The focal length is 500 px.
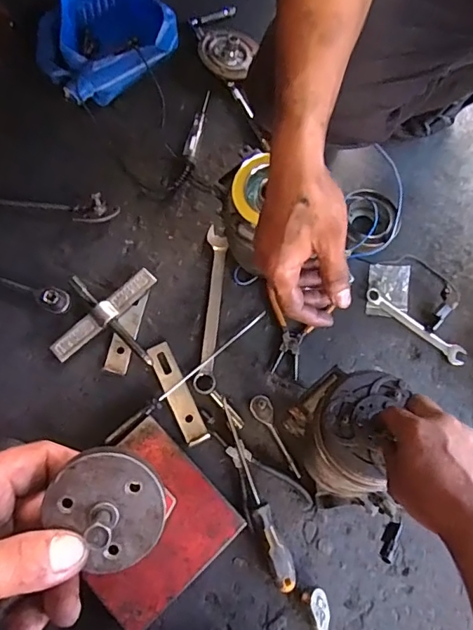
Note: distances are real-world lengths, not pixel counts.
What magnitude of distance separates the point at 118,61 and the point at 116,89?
1.90 inches

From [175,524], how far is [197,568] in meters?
0.058

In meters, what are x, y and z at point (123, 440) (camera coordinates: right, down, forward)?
(-0.147, 0.163, 0.642)

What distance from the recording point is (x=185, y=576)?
0.599m

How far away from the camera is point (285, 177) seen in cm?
37.3

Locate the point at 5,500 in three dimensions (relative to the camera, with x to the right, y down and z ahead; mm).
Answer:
(-110, 89, 237)

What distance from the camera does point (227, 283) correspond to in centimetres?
74.6

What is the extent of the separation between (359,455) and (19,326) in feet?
1.673

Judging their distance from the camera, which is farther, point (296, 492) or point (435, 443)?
point (296, 492)

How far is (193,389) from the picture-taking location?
0.699 meters

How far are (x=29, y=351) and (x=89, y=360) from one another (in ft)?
0.290

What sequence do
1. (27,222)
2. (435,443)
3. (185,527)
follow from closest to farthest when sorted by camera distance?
(435,443), (185,527), (27,222)

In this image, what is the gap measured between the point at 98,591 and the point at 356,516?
1.120 feet

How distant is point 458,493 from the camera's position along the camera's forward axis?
0.371 metres

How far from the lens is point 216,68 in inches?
32.89

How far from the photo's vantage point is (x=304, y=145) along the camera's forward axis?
0.366m

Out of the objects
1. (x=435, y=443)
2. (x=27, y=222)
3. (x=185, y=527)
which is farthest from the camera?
(x=27, y=222)

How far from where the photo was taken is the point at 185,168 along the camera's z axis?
2.563 ft

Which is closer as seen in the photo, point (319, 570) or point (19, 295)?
point (319, 570)

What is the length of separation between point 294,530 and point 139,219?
50.4cm

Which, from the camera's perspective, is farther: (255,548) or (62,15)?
(62,15)

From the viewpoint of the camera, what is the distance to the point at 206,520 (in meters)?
0.619

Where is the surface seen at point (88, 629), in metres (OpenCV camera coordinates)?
(-0.184, 0.391, 0.614)
